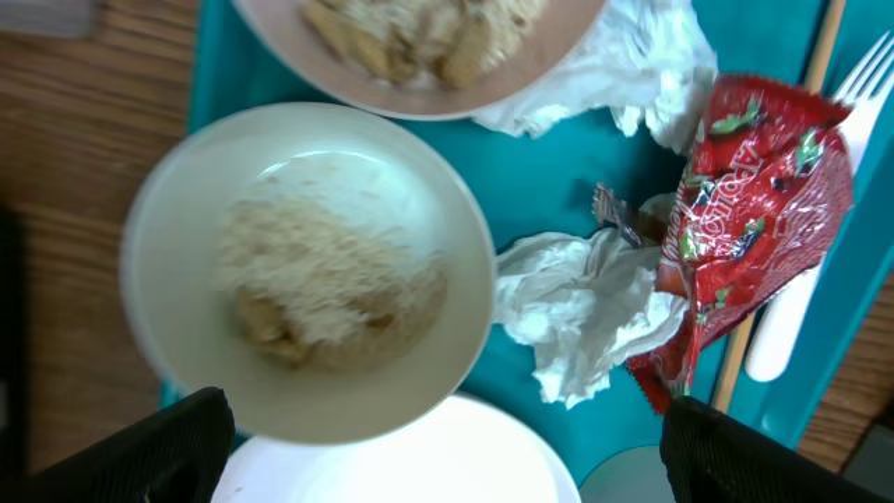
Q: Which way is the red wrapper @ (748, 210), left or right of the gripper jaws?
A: Right.
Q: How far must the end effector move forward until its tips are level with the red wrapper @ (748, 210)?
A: Approximately 2.8 inches.
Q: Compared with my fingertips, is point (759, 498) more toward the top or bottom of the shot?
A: Bottom.
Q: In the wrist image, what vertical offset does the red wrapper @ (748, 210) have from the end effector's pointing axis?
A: Up 0.7 inches.
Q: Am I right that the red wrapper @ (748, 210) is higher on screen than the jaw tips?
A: Yes.
